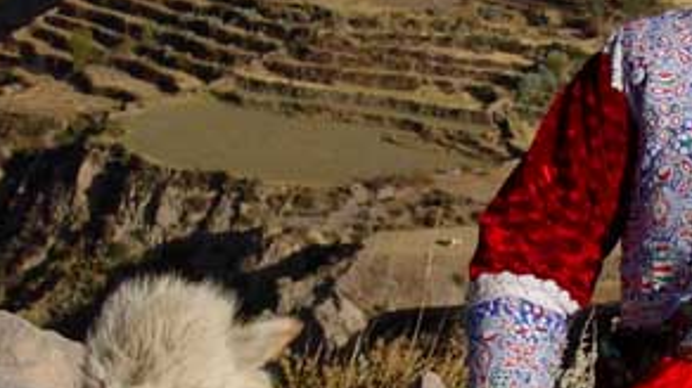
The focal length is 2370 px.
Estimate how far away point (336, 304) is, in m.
8.750
